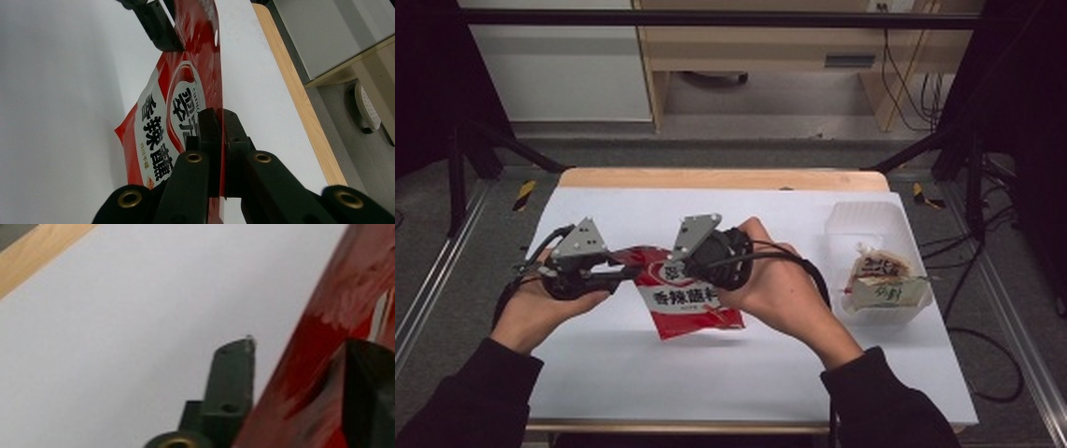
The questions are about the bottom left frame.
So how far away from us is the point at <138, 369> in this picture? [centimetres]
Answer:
The point at <138, 369> sits about 32.3 centimetres away.
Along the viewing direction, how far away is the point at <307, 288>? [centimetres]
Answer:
About 33.4 centimetres.
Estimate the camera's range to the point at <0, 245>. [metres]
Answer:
Close to 1.534 metres.
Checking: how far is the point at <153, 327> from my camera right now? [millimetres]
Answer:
Estimated at 344 millimetres.
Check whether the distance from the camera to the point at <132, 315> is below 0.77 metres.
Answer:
yes
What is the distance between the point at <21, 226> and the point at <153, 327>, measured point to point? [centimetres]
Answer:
That's roughly 139.4 centimetres.
